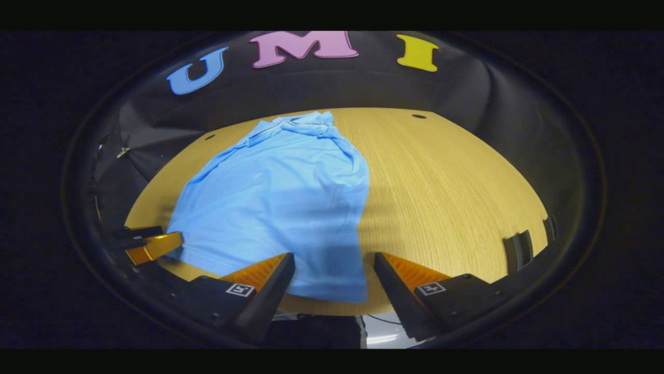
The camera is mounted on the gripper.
Okay, point column 393, row 131 versus point column 260, row 226: which one's closer to the camera?
point column 260, row 226
Find the distance between point column 403, row 119 and the camera.
43.0 cm
From the camera's point of view, is point column 411, row 282 or point column 362, row 127 farther away?
point column 362, row 127
In this image, is point column 375, row 293 over 30 cm away from the camera?
no
